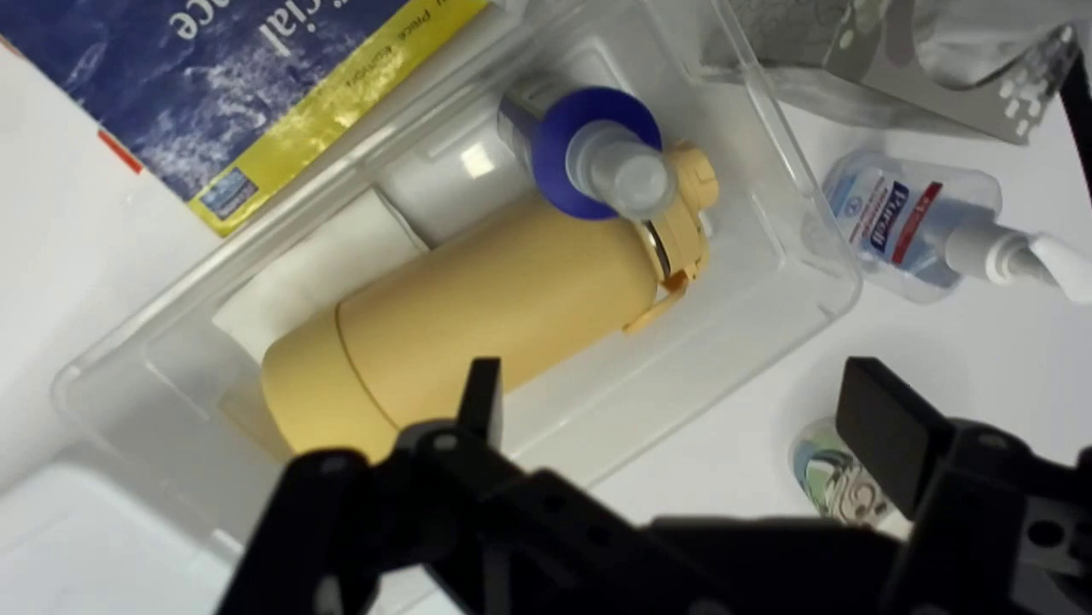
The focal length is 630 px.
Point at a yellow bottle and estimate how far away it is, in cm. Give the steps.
Location: (548, 280)
Edge pixels: (274, 418), (717, 194)
Size in the image = sqrt((717 - 274)^2 + (418 - 194)^2) = 496 px
Physical size: about 25.7 cm
Distance from the camera = focal length * physical size / size in the image = 630 * 25.7 / 496 = 32.6 cm
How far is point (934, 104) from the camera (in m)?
0.275
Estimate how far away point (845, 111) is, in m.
0.351
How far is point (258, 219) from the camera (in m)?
0.321
